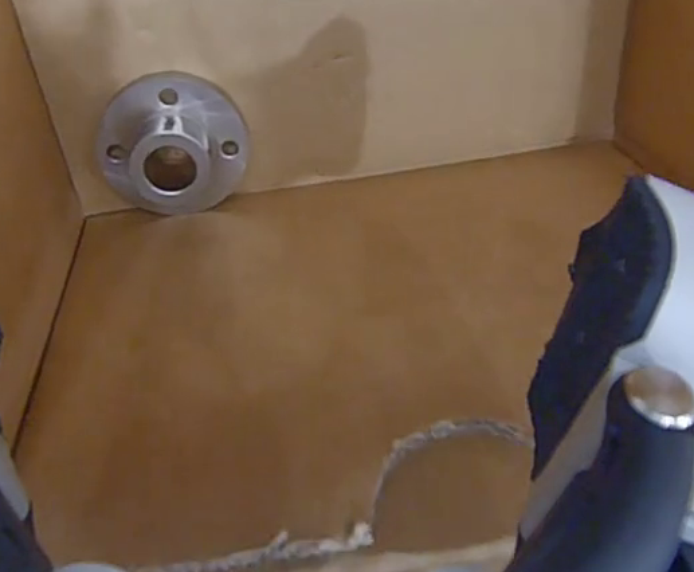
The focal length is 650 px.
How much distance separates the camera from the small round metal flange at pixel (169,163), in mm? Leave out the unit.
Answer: 241
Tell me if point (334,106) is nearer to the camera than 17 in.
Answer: Yes.
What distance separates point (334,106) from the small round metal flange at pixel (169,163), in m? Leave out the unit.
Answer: 0.068
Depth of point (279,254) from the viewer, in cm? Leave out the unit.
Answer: 23.2
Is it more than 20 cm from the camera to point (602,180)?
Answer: Yes.
